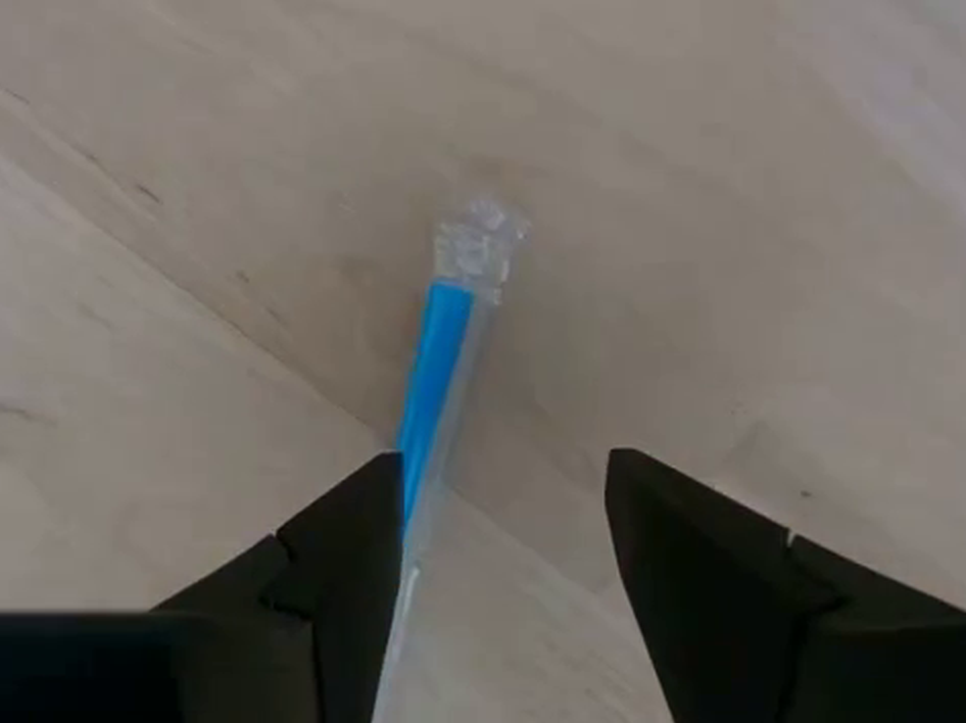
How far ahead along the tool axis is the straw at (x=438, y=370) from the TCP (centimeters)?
1.0 cm
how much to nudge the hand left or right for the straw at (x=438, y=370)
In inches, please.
0.4 in to the left
